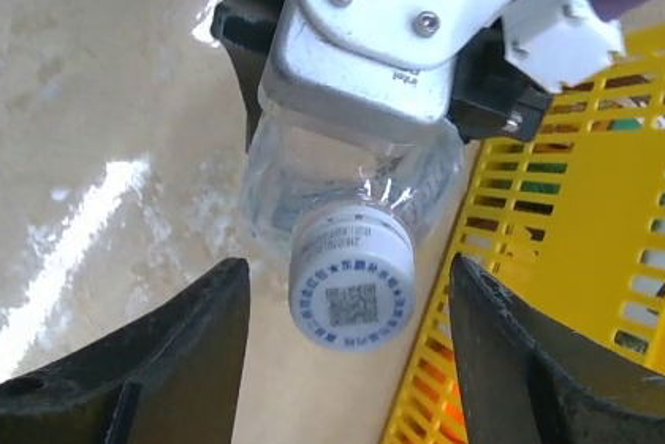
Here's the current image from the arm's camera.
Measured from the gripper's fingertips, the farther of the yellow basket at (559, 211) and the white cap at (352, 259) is the yellow basket.
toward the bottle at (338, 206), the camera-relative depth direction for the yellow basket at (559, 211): closer
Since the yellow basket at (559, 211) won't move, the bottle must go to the right in the image to meet it.
